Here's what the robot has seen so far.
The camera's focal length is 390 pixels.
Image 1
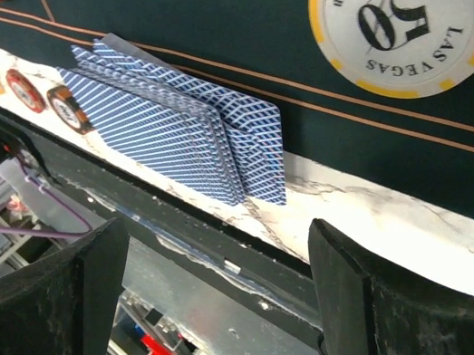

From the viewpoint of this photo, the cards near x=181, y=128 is 17cm away.
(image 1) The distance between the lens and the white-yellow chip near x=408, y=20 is 8cm.
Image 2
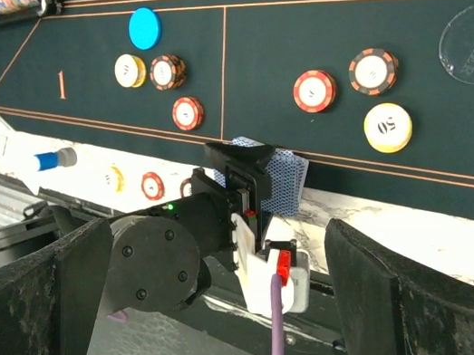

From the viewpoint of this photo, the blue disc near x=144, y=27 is 49cm away.
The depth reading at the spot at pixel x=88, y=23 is 55cm.
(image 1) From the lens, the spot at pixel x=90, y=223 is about 57cm away.
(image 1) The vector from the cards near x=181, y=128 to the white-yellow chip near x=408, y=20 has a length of 11cm.
